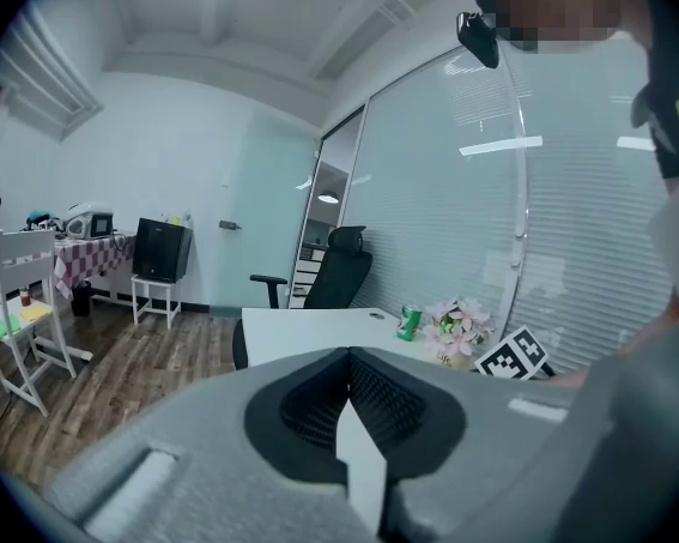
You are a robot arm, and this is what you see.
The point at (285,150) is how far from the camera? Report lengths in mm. 1825 millimeters
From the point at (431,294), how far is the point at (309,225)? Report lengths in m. 1.769 meters
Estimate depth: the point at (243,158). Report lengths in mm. 1632 millimeters
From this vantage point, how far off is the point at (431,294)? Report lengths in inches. 28.1 inches
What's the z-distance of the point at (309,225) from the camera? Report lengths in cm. 216.6 centimeters
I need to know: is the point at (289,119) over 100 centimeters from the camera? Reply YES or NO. YES
